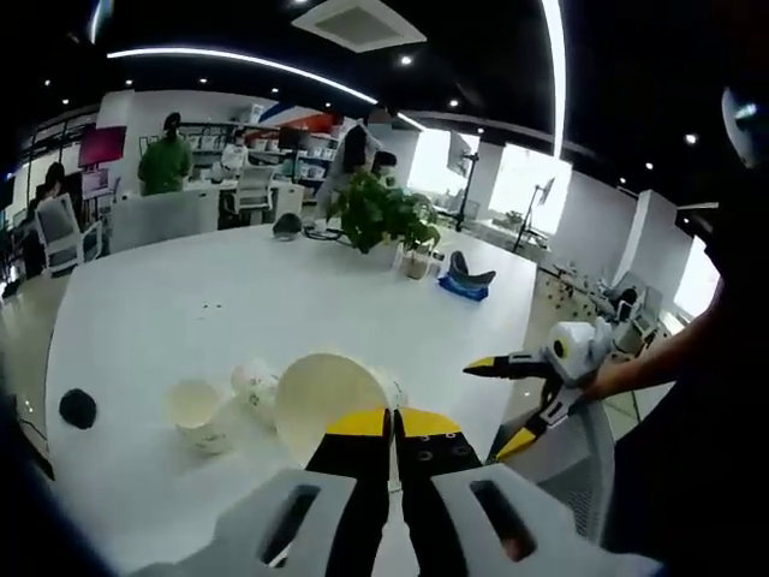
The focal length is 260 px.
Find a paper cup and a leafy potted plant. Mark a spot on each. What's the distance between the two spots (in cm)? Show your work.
Paper cup: pixel (194, 403), depth ~ 20.3 cm
Leafy potted plant: pixel (382, 216), depth ~ 78.2 cm
Offset across the image ~ 40.5 cm
Depth offset = 78.2 - 20.3 = 57.9 cm
Distance = sqrt(offset across the image**2 + depth offset**2) = sqrt(40.5**2 + 57.9**2) = 70.7 cm
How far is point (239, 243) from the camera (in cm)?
85.7
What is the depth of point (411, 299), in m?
0.73
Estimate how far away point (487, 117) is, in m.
3.94
